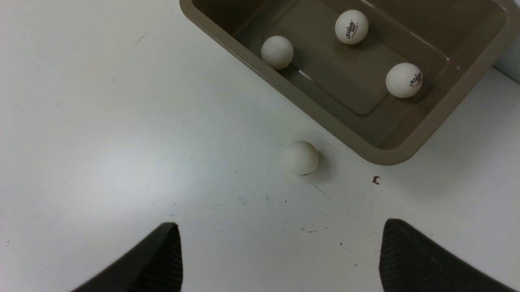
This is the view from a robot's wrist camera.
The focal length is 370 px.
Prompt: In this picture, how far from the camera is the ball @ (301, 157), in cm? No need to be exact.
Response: Close to 41 centimetres.

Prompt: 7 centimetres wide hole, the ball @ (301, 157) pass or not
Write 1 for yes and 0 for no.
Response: 1

